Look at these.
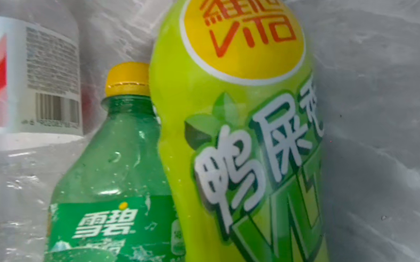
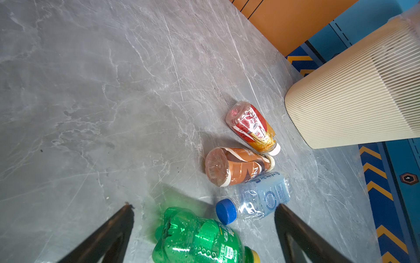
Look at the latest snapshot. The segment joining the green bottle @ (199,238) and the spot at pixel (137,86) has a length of 23.2 cm.
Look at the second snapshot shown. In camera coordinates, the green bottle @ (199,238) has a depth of 17.7 cm.
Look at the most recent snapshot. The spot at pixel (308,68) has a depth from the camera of 58.9 cm.
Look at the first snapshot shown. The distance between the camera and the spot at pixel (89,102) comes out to 22.8 cm.
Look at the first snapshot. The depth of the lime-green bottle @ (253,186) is 11.4 cm.
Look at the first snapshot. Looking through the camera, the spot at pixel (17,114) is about 18.1 cm away.
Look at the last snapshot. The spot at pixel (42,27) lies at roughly 20.6 cm from the camera.
